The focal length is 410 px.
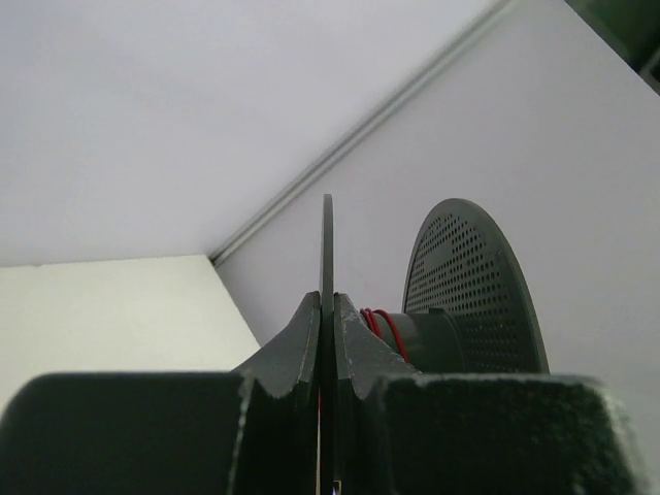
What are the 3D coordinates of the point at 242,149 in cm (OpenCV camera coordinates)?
(-15.7, -18.4, 70.8)

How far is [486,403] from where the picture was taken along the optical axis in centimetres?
3.2

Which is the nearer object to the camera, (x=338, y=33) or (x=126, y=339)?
(x=338, y=33)

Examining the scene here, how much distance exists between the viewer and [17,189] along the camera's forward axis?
19.43 inches

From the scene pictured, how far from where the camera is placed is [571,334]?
75.0 centimetres

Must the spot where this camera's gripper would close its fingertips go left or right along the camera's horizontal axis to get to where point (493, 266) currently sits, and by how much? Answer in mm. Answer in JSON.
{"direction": "right", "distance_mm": 61}

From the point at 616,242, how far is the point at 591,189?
10.5 centimetres

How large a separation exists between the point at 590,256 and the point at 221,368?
74.0 centimetres

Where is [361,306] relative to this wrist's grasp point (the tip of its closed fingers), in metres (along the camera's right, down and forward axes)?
(0.067, 0.103, 0.771)

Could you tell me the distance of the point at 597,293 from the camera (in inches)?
28.78

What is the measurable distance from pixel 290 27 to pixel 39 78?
295 mm

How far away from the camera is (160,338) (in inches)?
29.41

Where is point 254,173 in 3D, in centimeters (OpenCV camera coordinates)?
(-15.7, -16.0, 80.8)

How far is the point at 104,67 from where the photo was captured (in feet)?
1.39

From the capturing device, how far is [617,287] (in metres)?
0.72

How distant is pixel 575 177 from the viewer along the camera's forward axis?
0.74 meters

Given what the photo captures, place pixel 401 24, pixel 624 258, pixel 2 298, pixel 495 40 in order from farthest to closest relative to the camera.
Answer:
pixel 495 40 → pixel 624 258 → pixel 401 24 → pixel 2 298

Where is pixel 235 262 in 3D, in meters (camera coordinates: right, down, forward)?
(-0.250, 0.022, 1.042)

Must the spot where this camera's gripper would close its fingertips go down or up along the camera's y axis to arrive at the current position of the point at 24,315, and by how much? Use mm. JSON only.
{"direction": "down", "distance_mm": 71}

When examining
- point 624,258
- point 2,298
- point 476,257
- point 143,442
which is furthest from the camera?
point 624,258

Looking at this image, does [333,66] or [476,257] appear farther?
[333,66]

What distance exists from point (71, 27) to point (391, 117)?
622 mm

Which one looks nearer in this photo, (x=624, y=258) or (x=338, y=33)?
(x=338, y=33)

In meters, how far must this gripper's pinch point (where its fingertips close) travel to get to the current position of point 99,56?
0.42

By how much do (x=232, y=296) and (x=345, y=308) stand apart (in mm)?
965

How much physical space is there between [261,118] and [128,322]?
42.5 centimetres

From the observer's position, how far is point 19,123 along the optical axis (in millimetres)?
421
